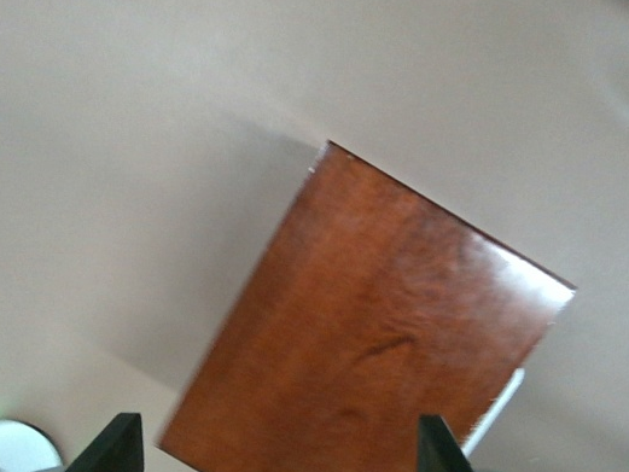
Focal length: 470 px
### Is the point at column 446, row 401 nearer to the camera than the point at column 186, row 36, or the other way round?
The point at column 446, row 401.

### How far away from the viewer does the point at column 576, row 158 sit? (in inches)
23.9 inches.

### I need the actual distance from the point at column 617, row 39 to the point at column 446, row 401, not the on-screen one. (in inches)
19.5 inches.

### Could you estimate how far the point at column 572, row 133 is from the camera? (in inches)
23.8 inches.

